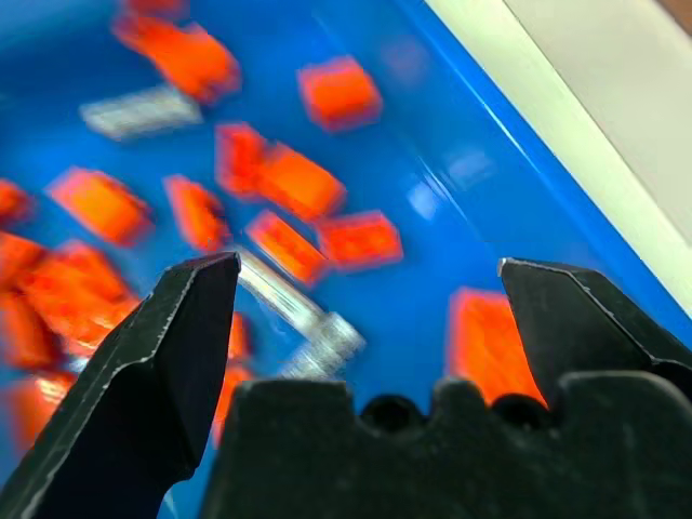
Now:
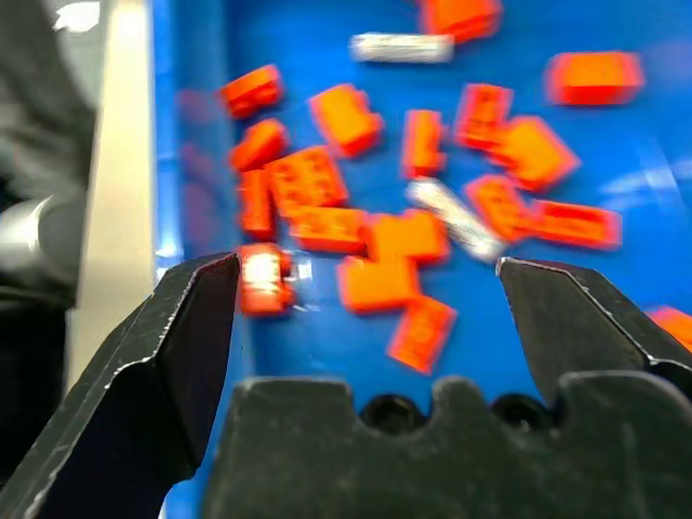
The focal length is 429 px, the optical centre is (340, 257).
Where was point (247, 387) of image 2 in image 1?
on the gripper
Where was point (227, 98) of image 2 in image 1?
out of view
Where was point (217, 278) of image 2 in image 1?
on the gripper
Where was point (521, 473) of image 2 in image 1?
on the gripper
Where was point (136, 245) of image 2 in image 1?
out of view
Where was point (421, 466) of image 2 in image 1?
on the gripper
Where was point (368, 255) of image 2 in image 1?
hidden
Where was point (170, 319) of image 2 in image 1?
on the gripper
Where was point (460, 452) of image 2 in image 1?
on the gripper
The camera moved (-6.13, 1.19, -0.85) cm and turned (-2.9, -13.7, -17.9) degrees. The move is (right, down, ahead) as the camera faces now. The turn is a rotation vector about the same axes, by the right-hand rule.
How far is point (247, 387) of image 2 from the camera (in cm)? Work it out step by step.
Match in image 1: it moves with the camera, so can't triangulate
Estimated depth ≈ 5.2 cm
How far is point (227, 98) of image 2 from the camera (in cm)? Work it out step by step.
Match in image 1: out of view, so can't triangulate
Estimated depth ≈ 21.5 cm
